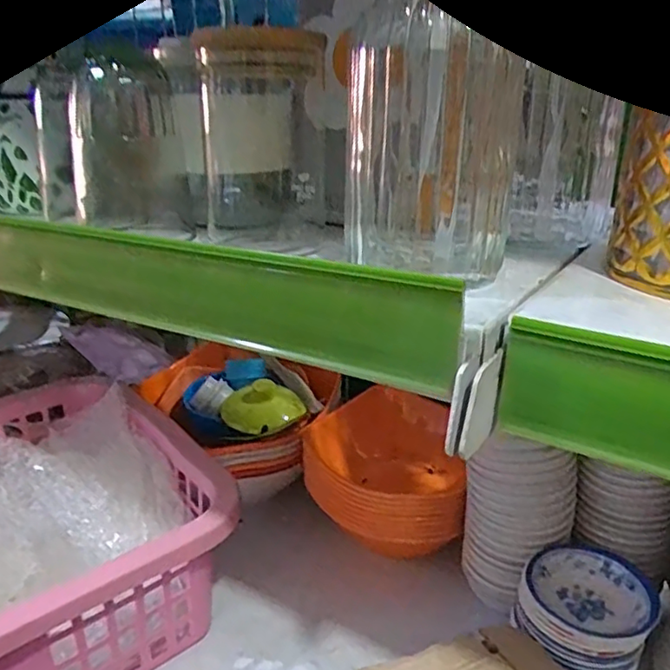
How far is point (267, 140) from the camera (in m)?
0.307
